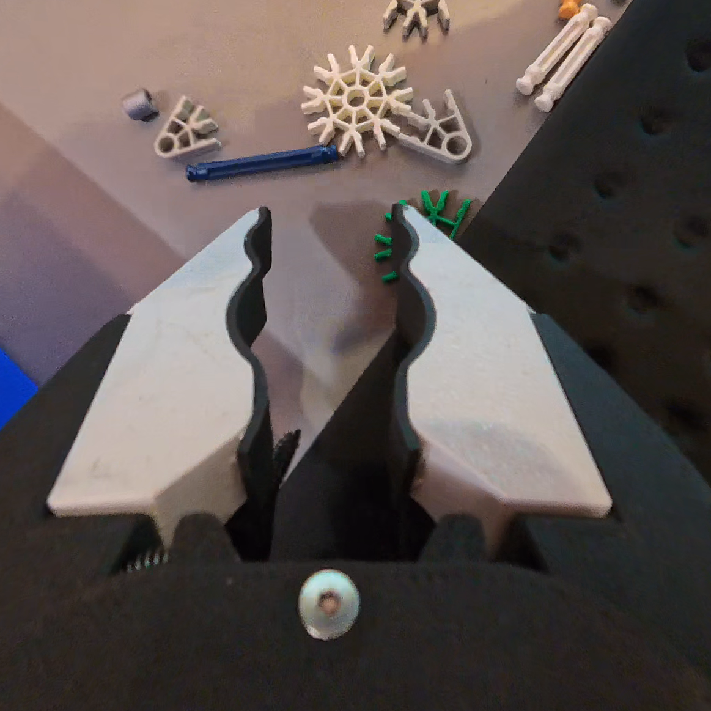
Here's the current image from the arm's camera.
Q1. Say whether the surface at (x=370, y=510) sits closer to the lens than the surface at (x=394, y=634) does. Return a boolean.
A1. False

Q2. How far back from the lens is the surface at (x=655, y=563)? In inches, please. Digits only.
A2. 2.5

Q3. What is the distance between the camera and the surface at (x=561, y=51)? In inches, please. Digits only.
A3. 5.7

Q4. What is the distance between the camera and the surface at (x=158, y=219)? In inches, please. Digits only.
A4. 6.8

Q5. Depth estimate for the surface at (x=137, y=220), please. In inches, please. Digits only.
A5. 6.8

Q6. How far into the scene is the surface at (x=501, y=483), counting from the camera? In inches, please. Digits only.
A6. 2.7

